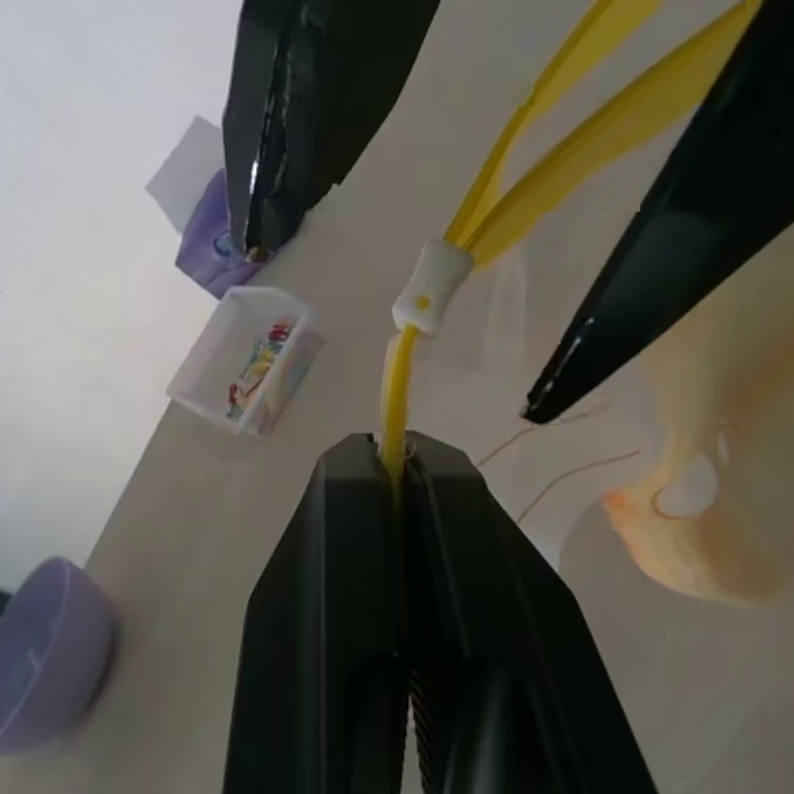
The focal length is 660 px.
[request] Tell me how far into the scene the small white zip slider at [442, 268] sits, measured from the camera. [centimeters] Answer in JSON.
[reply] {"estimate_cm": 8.1}
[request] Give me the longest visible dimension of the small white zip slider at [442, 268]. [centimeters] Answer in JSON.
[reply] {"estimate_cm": 1.1}
